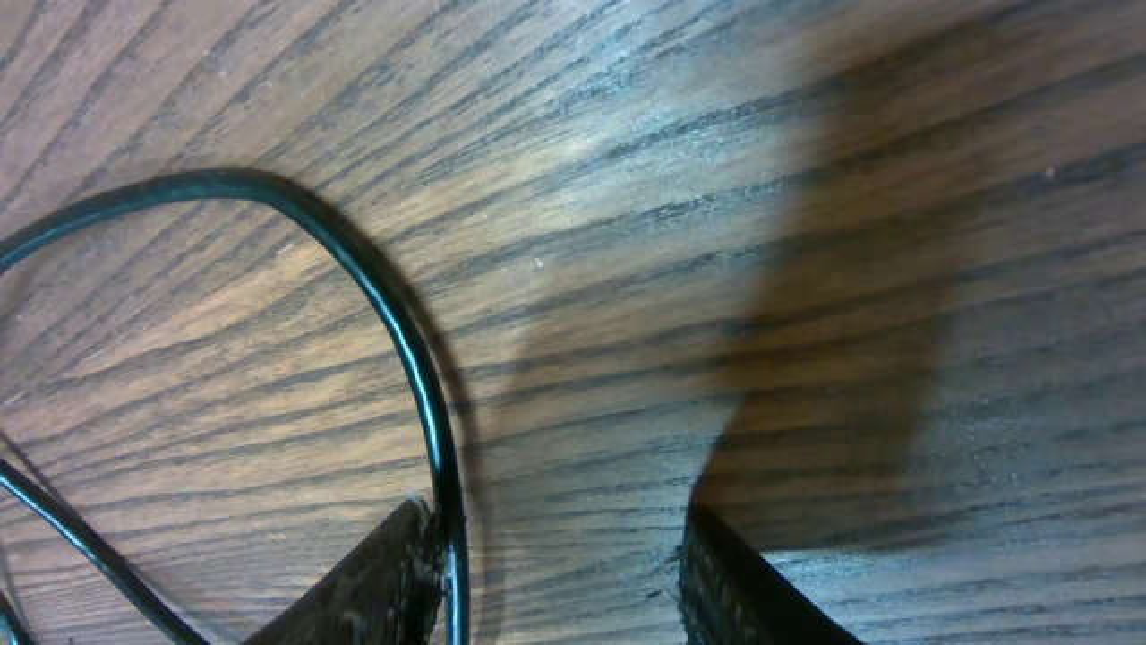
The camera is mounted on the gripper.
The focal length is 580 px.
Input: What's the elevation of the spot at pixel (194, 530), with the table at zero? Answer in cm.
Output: 0
